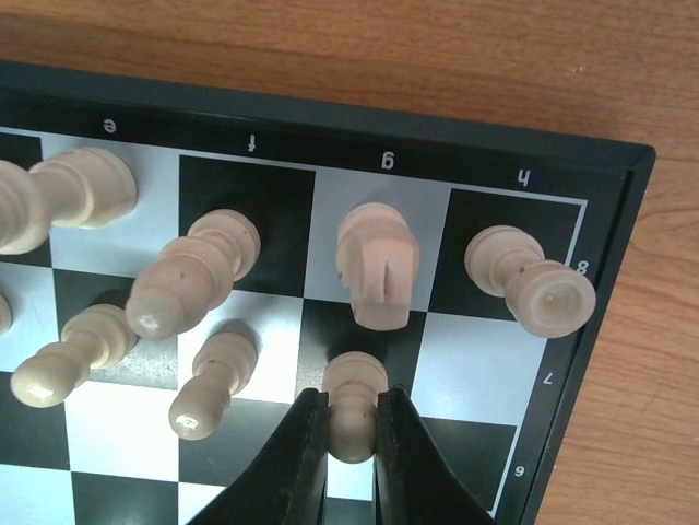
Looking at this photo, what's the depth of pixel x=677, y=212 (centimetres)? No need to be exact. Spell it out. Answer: twelve centimetres
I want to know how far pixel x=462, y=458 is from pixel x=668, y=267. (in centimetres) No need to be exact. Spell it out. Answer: eight centimetres
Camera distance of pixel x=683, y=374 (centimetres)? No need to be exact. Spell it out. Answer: thirteen centimetres
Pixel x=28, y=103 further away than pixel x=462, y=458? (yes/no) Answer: no
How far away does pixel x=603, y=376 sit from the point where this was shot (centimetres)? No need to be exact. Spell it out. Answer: thirteen centimetres
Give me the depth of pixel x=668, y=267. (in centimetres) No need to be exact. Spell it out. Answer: twelve centimetres
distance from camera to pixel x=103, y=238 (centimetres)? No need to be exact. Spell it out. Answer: ten centimetres
